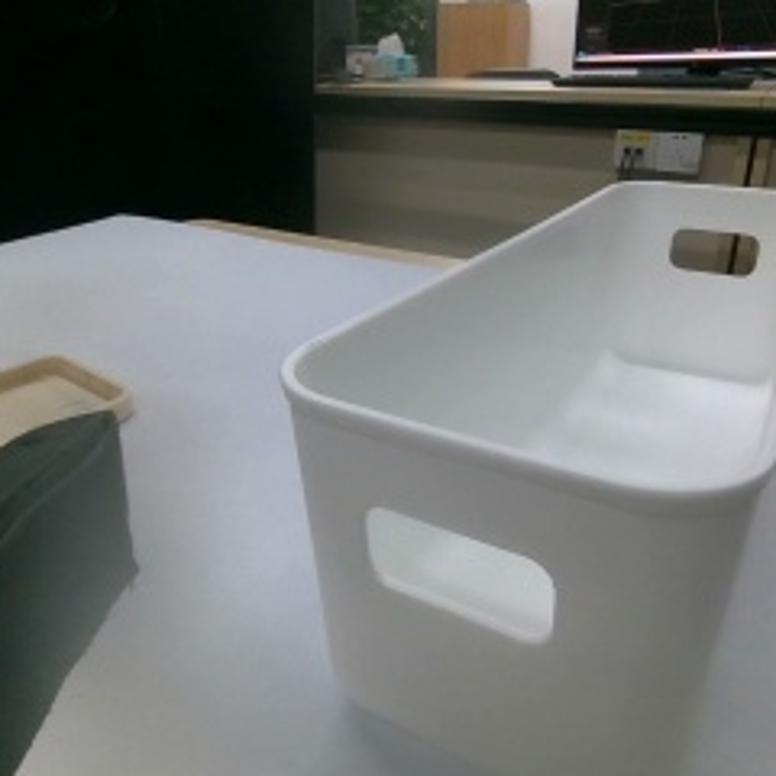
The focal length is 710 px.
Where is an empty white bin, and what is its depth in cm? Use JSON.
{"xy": [560, 438], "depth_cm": 30.7}
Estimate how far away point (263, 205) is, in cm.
158.6
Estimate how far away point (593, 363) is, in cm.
36.4
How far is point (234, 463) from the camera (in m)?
0.296
